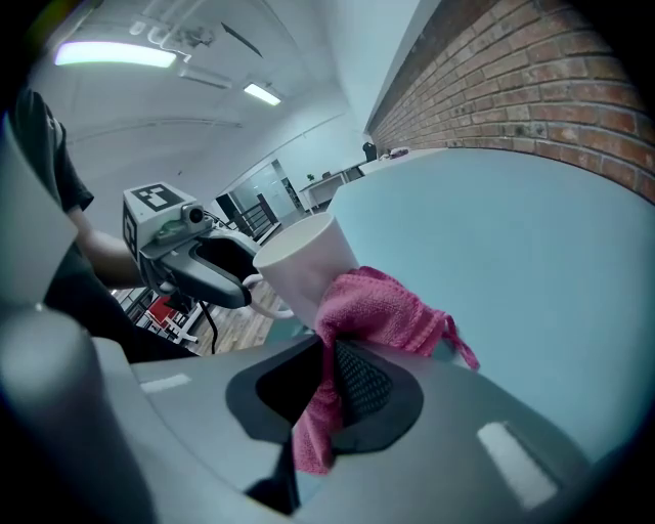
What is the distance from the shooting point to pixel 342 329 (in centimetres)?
9.9

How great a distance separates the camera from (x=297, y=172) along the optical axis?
13.083ft

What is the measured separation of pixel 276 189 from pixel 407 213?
4.987 m

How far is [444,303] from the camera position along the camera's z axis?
0.115 metres

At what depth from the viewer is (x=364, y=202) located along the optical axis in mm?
452

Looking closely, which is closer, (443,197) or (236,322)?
(443,197)

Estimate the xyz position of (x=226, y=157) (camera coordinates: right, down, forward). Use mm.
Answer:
(-2905, -2862, 3367)

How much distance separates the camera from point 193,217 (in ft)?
0.477

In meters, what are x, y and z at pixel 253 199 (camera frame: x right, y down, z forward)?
(-2.495, -1.947, 4.498)

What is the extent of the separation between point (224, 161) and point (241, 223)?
190.3cm

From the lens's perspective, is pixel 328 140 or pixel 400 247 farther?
pixel 328 140

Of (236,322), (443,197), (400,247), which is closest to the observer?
(400,247)

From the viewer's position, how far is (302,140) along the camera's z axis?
345.5cm

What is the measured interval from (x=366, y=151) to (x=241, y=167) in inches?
137.57

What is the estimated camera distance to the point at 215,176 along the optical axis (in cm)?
350.1

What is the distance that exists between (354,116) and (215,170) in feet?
13.098

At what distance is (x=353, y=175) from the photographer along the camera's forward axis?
141.61 inches

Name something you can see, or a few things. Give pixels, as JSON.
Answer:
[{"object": "cloth", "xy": [378, 307]}]
